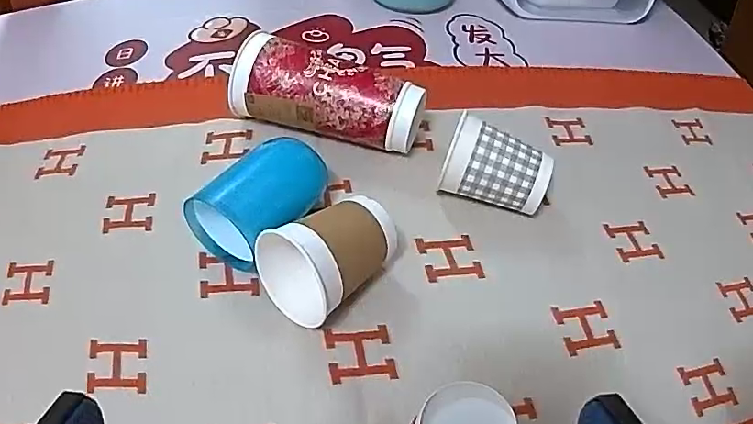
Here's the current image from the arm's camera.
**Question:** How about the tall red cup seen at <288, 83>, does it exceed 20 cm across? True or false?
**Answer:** false

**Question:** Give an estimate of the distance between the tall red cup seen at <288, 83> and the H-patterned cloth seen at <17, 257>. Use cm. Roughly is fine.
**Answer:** About 28 cm, straight-line.

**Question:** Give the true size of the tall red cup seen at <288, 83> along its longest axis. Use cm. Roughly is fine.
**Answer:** That's around 17 cm.

